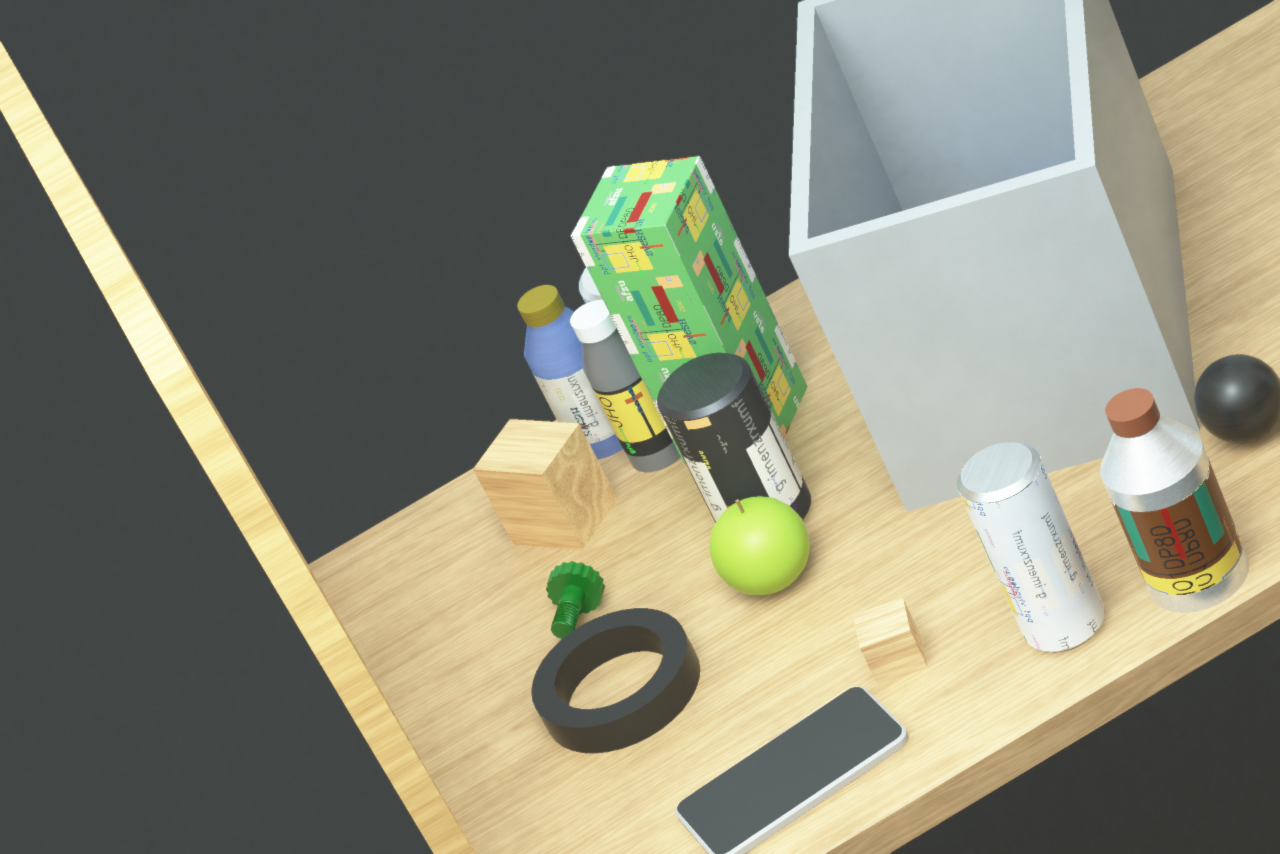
From the lens, the spot at pixel (705, 365) is about 248cm away.
The depth of the bolt at (573, 594) is 251cm.
The depth of the can at (1031, 546) is 226cm.
From the lens, the bottle at (1170, 507) is about 224cm away.
The distance from the camera to the block at (545, 484) is 255cm.
